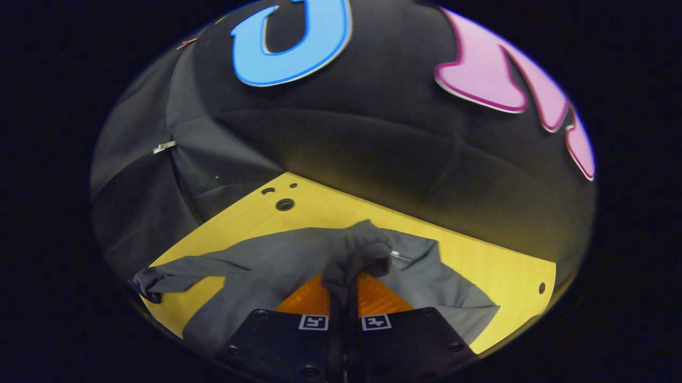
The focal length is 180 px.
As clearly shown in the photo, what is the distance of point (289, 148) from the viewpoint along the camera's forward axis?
1.395 feet

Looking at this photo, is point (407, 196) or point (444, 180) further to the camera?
point (407, 196)

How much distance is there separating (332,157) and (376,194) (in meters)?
0.152

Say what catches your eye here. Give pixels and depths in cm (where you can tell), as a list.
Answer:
- dark grey fabric garment (256,266)
- yellow wooden table (479,260): 28.7 cm

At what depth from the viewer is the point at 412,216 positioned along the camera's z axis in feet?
1.386

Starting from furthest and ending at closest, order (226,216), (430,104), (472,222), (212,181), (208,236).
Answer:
(212,181)
(226,216)
(208,236)
(472,222)
(430,104)

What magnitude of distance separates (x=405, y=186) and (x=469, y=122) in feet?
0.673

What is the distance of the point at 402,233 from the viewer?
0.357 meters

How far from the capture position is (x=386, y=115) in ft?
0.748

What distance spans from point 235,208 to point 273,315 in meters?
0.522

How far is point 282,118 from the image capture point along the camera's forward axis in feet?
1.090

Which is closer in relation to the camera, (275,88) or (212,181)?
(275,88)

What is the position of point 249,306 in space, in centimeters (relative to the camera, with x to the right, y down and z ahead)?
(-13.2, 17.8, 16.8)

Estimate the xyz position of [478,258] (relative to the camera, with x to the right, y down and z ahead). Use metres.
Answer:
(0.336, 0.174, 0.293)

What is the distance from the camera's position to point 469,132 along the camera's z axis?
177mm

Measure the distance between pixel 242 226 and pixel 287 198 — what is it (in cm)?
16.7

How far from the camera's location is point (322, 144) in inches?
14.00

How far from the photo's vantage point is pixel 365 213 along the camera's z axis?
1.441ft
